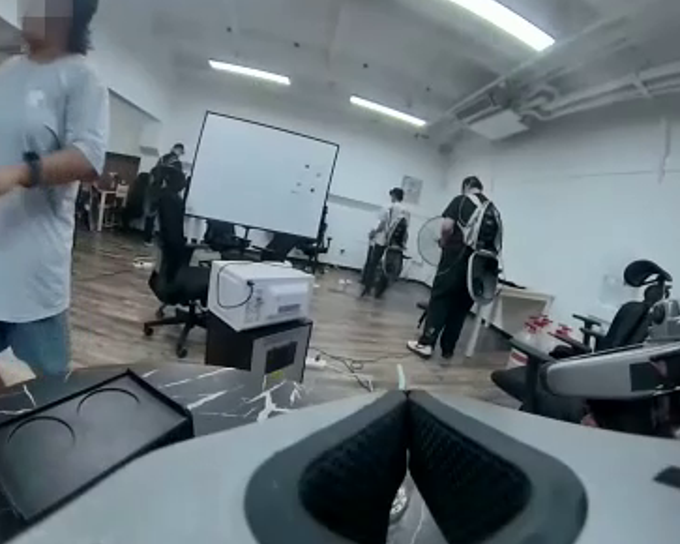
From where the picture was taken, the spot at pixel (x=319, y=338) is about two hundred fifty-three centimetres away.
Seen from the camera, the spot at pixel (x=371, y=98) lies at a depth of four hundred thirty-two centimetres.
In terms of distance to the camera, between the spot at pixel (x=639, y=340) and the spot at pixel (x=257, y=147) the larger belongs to the spot at pixel (x=257, y=147).
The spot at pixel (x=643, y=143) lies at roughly one hundred fifty-three centimetres from the camera.
